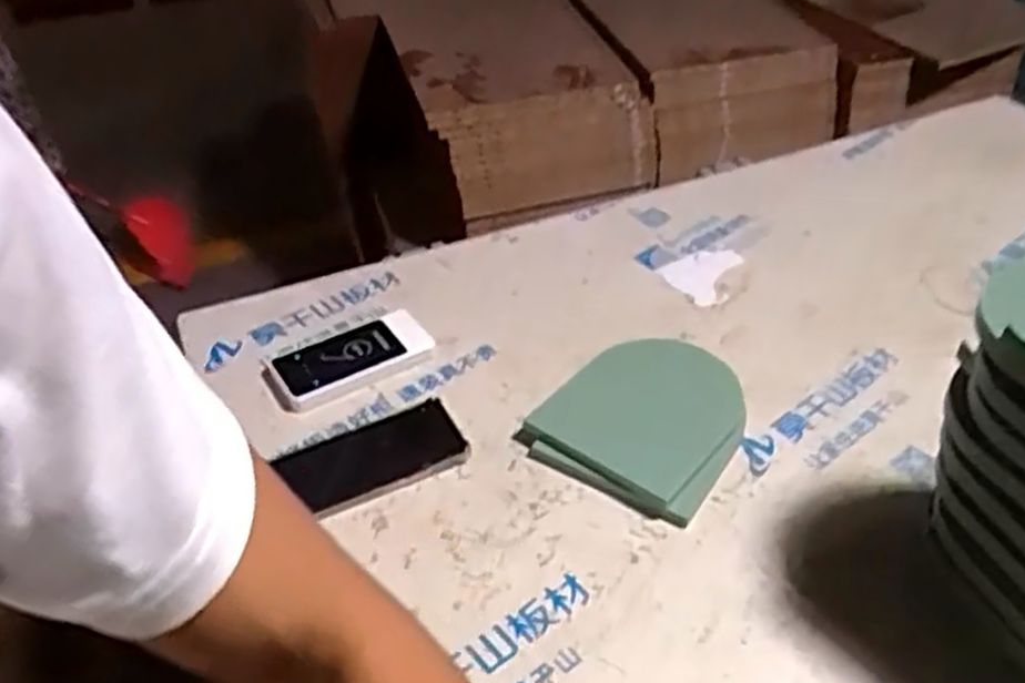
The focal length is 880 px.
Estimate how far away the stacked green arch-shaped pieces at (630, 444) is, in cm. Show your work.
Edges: (536, 406), (709, 492)
Real size ≈ 16.8 cm
Size in pixels = √((709 - 536)² + (492 - 406)²) = 193 px
Distance from the camera = focal length · real size / size in pixels = 880 · 16.8 / 193 = 76.6 cm
